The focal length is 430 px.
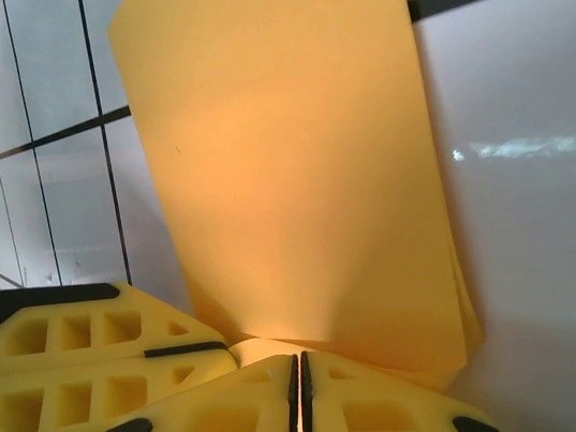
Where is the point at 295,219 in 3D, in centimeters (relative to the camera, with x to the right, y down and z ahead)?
(0.2, 0.1, 10.0)

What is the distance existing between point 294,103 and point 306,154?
0.012 metres

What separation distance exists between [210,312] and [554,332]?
0.098 meters

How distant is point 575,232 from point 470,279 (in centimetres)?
1.8

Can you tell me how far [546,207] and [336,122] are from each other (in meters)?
0.041

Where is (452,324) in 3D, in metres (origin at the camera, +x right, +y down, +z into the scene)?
(0.030, 0.020, 0.076)

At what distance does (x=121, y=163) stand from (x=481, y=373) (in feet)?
0.460

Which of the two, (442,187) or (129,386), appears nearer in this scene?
(442,187)

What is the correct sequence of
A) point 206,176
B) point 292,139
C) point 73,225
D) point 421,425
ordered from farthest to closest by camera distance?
1. point 73,225
2. point 206,176
3. point 292,139
4. point 421,425

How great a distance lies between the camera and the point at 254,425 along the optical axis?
0.065 meters

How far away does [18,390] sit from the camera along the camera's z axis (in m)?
0.103

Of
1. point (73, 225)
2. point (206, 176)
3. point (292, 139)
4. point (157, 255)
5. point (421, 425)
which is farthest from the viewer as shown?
point (73, 225)

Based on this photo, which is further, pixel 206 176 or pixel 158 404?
pixel 206 176

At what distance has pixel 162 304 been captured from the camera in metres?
0.127

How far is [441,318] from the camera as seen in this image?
7.8cm

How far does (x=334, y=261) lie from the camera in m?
0.094

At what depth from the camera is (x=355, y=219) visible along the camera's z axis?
0.088 m

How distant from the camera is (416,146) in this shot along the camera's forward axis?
0.247ft

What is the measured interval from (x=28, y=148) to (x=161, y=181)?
15.5 centimetres

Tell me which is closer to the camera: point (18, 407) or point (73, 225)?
point (18, 407)

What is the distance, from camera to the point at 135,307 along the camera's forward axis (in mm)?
125

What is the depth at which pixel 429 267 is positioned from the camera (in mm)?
78

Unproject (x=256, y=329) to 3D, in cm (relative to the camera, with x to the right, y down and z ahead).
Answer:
(-0.9, 3.2, 11.9)
